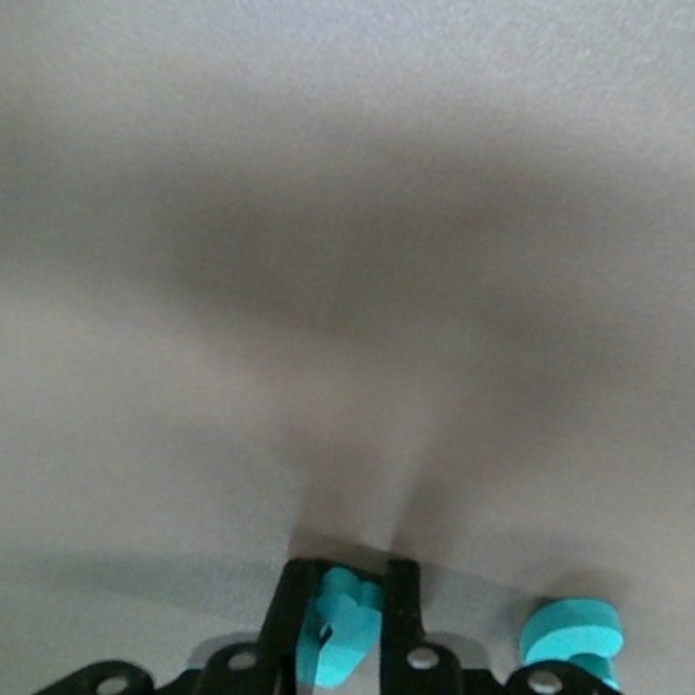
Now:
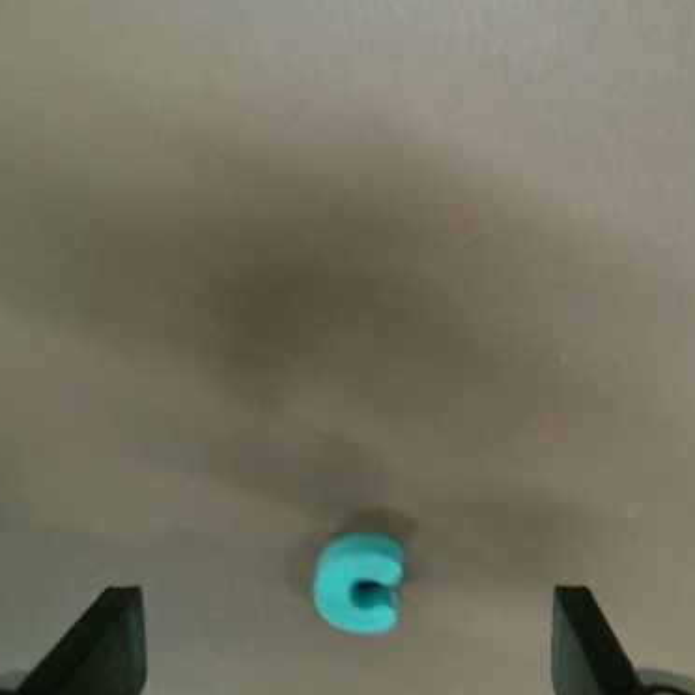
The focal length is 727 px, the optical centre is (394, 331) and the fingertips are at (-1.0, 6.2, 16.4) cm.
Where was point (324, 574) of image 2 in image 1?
[534, 650]
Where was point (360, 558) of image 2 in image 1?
[576, 630]
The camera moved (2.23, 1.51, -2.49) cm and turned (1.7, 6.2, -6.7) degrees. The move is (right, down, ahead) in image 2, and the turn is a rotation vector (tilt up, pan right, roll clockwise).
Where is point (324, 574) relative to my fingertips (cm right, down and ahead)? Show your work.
In image 1: (534, 650)
Lens distortion: small
Corrected for the turn = (534, 650) rotated by (-1.7, -6.2, 6.7) degrees = (416, 682)
Disparity in y = 682 - 574 = 108 px
Pixels from centre = 682 - 331 = 351 px
Depth = (focal length * move down - pixels from centre * move ahead) / disparity = (727 * 1.51 - 351 * (-2.49)) / 108 = (1097.77 - (-873.99)) / 108 = 1971.76 / 108 = 18.3 cm
Right of the camera = (x - centre x) * depth / focal length = (324 - 394) * 18.3 / 727 = -1.8 cm
Down from the camera = (y - centre y) * depth / focal length = (574 - 331) * 18.3 / 727 = 6.1 cm
Offset = (right, down, depth) - fingertips = (-1.8, 6.1, 18.3) - (-1.0, 6.2, 16.4) = (-0.8, -0.1, 1.9) cm
Between the fingers? no
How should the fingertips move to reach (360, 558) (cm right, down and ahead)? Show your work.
In image 1: (576, 630)
Lens distortion: small
Corrected for the turn = (576, 630) rotated by (-1.7, -6.2, 6.7) degrees = (459, 664)
Disparity in y = 664 - 558 = 106 px
Pixels from centre = 664 - 331 = 333 px
Depth = (focal length * move down - pixels from centre * move ahead) / disparity = (727 * 1.51 - 333 * (-2.49)) / 106 = (1097.77 - (-829.17)) / 106 = 1926.94 / 106 = 18.2 cm
Right of the camera = (x - centre x) * depth / focal length = (360 - 394) * 18.2 / 727 = -0.9 cm
Down from the camera = (y - centre y) * depth / focal length = (558 - 331) * 18.2 / 727 = 5.7 cm
Offset = (right, down, depth) - fingertips = (-0.9, 5.7, 18.2) - (-1.0, 6.2, 16.4) = (0.1, -0.5, 1.8) cm
Between the fingers? no
